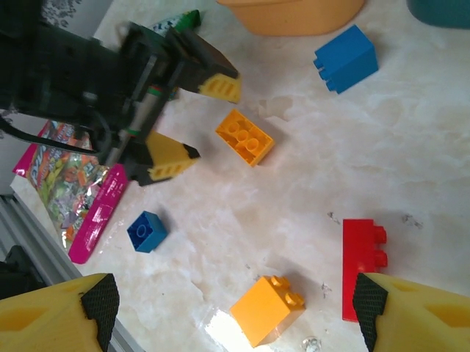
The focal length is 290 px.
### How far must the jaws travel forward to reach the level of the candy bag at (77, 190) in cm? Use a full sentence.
Along the tool axis, the candy bag at (77, 190) sits beyond the tool tip by 26.8 cm.

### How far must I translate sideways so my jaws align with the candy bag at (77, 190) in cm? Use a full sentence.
Seen from the wrist camera, the candy bag at (77, 190) is offset from the fingertips by 20.8 cm left.

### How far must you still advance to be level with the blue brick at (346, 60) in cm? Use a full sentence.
Measured along the approach axis, the fingertips are short of the blue brick at (346, 60) by 18.4 cm.

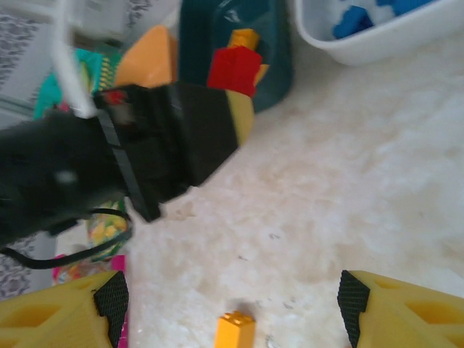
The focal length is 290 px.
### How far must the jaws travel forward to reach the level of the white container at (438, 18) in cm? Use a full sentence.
Along the tool axis, the white container sits beyond the tool tip by 18.9 cm.

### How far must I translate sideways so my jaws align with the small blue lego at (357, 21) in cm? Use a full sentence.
Seen from the wrist camera, the small blue lego at (357, 21) is offset from the fingertips by 12.4 cm right.

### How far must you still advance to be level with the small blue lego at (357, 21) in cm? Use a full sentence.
Measured along the approach axis, the fingertips are short of the small blue lego at (357, 21) by 25.0 cm.

